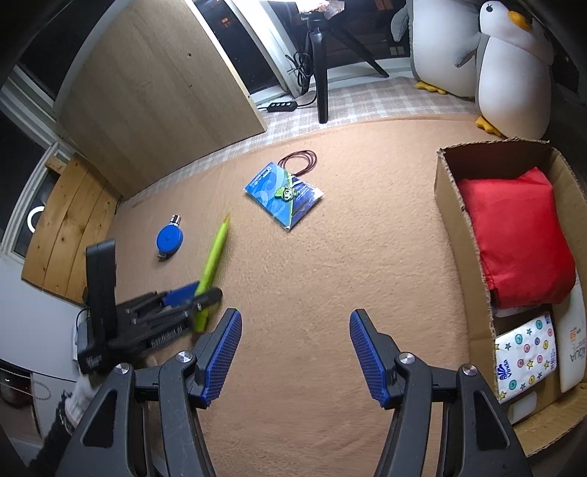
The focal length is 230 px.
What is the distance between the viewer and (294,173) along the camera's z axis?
0.29 meters

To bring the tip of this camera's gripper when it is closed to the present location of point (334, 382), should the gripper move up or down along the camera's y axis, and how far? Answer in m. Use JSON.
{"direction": "down", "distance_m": 0.077}

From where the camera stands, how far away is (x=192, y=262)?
1.009ft

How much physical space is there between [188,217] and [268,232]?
0.18 meters

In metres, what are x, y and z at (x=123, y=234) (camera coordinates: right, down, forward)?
(-0.467, -0.056, 0.487)

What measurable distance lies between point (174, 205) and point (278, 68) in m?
0.34

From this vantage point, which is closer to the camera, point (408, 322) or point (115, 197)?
point (408, 322)

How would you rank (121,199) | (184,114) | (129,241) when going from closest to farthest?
(184,114)
(129,241)
(121,199)

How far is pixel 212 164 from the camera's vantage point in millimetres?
398

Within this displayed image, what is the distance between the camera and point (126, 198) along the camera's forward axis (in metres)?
0.58

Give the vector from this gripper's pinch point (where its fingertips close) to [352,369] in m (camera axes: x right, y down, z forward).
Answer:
(0.049, 0.063, 0.046)

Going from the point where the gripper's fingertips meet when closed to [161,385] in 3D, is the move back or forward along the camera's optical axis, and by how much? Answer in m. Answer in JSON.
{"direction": "back", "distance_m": 0.073}

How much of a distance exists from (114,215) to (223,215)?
0.59 meters

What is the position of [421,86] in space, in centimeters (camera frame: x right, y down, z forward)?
(21.8, -28.8, 26.3)

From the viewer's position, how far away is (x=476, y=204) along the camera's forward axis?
14.1cm

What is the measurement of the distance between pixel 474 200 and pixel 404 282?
0.321 feet

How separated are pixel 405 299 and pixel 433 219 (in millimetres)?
85

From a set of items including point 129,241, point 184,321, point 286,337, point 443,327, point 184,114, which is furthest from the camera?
point 129,241

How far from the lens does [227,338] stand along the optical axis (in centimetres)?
9.1

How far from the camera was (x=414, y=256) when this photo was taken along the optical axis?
0.19m

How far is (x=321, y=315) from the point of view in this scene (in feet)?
0.68

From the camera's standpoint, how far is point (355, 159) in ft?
0.85

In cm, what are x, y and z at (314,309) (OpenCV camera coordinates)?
(1.8, 5.2, 21.1)

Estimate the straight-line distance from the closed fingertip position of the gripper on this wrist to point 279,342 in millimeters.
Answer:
98

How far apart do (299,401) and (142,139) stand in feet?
1.89

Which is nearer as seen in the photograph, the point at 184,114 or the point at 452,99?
the point at 452,99

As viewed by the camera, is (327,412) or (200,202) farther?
(200,202)
